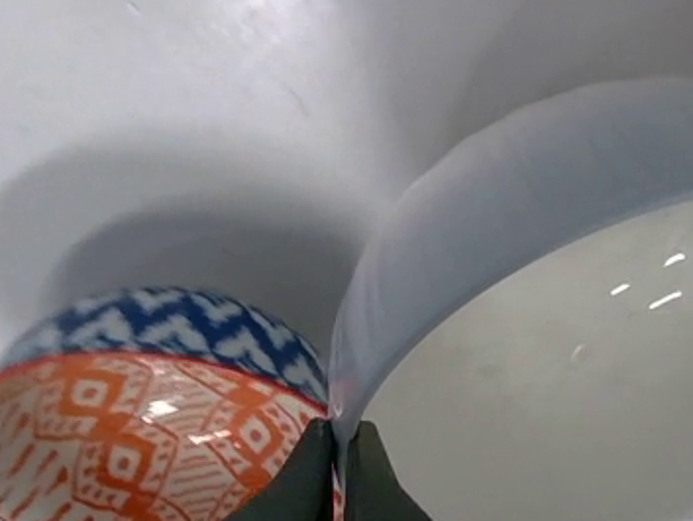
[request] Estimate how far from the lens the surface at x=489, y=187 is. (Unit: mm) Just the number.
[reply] 118
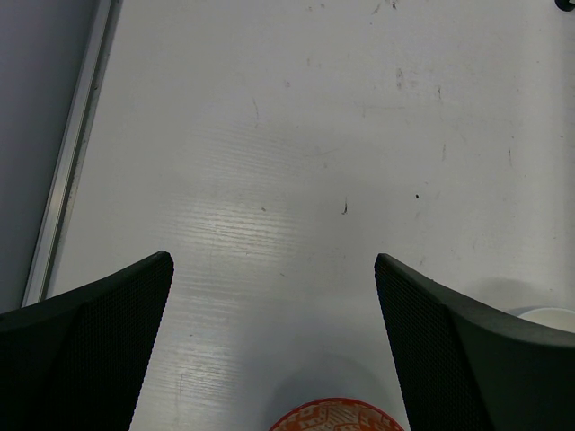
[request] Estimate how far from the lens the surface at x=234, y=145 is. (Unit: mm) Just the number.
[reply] 300
